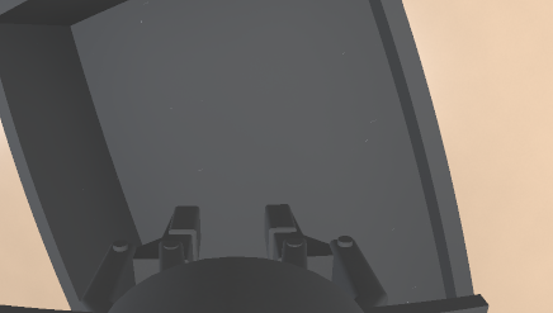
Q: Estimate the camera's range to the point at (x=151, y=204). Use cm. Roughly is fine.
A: 22
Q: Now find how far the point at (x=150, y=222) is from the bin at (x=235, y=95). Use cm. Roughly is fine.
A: 7
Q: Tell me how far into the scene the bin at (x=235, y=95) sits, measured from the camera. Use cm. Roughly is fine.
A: 20
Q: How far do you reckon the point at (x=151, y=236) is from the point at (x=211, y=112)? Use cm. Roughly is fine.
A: 7
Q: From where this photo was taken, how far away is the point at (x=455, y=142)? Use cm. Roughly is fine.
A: 20
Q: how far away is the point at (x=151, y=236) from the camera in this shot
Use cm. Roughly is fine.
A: 22
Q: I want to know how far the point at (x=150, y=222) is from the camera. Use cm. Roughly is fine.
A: 22
